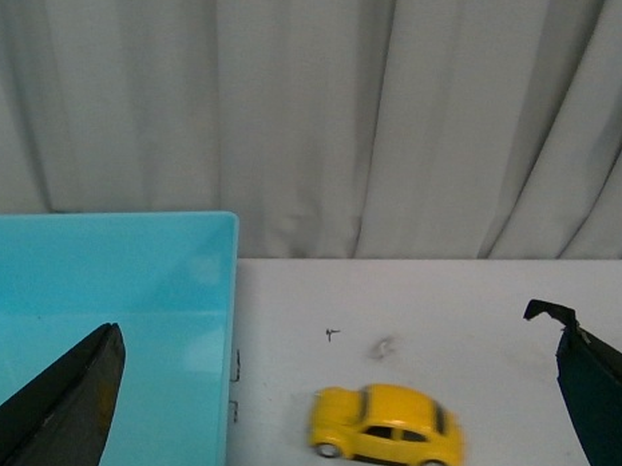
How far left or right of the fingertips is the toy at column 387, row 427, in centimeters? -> It's 6.1 centimeters right.
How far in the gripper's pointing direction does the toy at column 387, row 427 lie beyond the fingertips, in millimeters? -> 157 millimeters or so.
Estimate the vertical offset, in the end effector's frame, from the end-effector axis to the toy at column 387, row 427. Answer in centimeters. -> You'd move 22.8 centimeters down.
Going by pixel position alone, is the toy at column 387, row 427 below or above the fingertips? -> The toy at column 387, row 427 appears below the fingertips in the frame.
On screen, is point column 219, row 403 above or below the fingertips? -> In the picture, point column 219, row 403 is below the fingertips.
